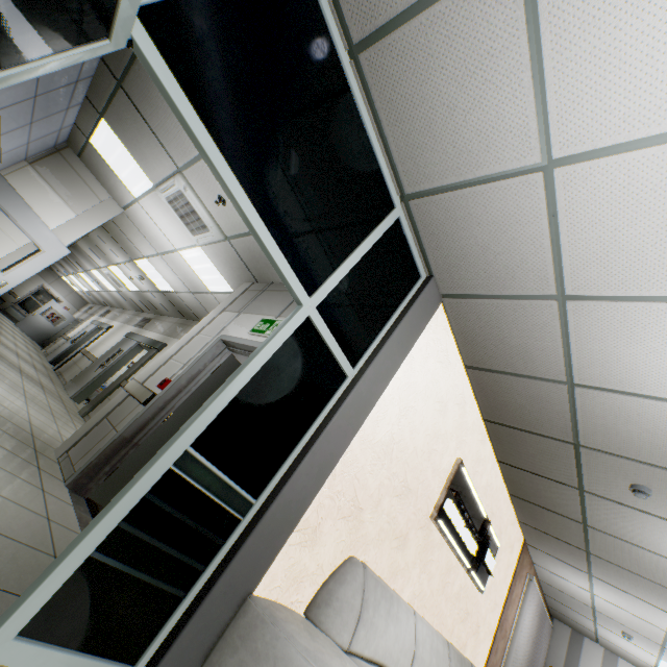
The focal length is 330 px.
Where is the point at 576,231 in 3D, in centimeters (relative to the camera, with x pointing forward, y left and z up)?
(213, -155, 65)

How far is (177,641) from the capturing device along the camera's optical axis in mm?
1671

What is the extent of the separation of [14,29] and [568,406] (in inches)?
168

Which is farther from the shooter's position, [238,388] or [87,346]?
[87,346]

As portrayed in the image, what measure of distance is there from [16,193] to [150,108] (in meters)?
2.88

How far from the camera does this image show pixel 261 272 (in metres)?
4.94

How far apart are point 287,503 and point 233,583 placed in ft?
1.57

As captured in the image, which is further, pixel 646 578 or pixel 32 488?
pixel 646 578

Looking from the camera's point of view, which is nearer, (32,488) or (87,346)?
(32,488)

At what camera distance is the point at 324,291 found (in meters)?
2.24

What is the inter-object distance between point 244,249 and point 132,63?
2210 mm

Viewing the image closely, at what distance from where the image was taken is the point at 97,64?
3.72 meters

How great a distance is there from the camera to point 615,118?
1.67 metres

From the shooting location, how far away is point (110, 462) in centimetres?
348

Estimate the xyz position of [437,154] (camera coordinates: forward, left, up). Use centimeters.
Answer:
(229, -71, 123)

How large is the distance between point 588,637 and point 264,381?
11832 millimetres

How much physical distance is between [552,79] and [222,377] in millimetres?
4082

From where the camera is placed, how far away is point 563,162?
1.93 meters

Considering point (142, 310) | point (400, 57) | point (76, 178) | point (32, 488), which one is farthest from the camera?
point (142, 310)

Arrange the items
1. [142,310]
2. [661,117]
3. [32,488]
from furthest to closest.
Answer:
[142,310] > [32,488] > [661,117]

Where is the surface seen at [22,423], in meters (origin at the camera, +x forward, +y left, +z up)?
(4.00, 3.73, -1.08)

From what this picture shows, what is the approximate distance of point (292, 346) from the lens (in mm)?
2131

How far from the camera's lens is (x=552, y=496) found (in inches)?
180
